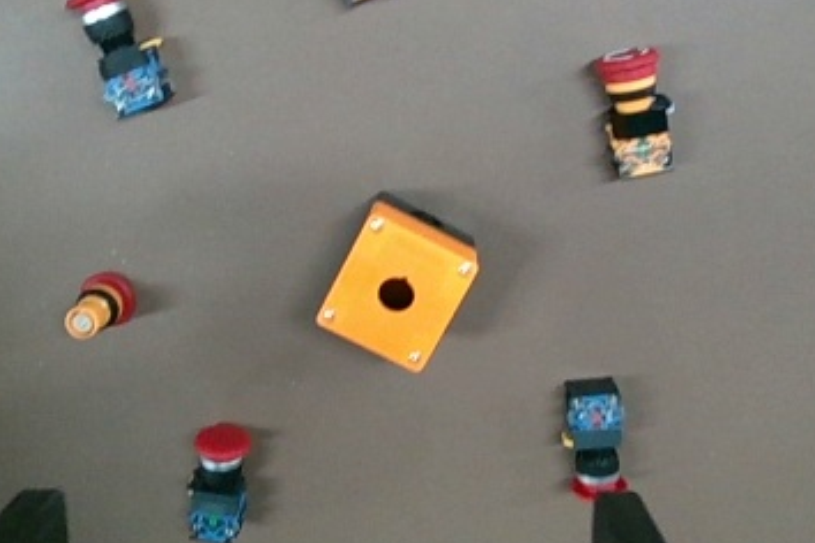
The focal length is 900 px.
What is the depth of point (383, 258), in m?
0.525
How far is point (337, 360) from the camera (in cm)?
60.9
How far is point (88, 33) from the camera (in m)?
0.535
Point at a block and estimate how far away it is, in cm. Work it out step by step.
Pixel: (406, 277)
Edges: (349, 258), (454, 311)
Apparent span = √((454 − 349)² + (311 − 258)²) = 118 px
Actual span ≈ 6.9 cm
Depth = focal length × actual span / apparent span = 900 × 6.9 / 118 = 52.6 cm
